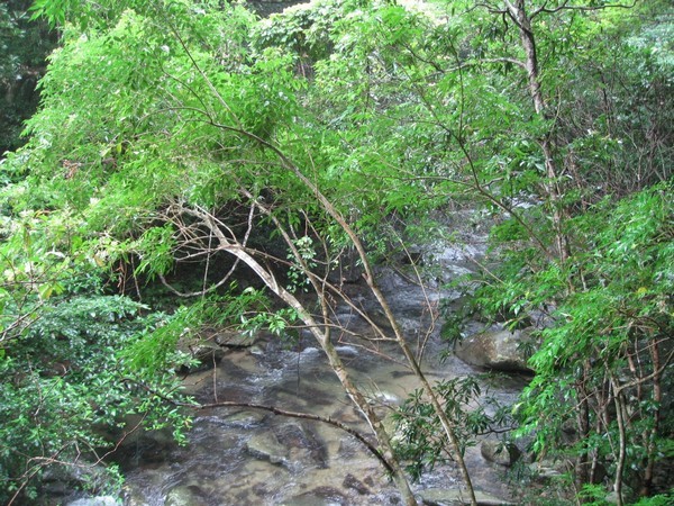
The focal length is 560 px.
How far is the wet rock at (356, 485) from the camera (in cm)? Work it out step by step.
Endpoints: (343, 480), (370, 492)
True size ≈ 29.0 cm
Size in the image = √((370 - 343)² + (492 - 480)²) = 30 px
Distance = focal length × true size / size in the image = 560 × 29.0 / 30 = 541.3 cm
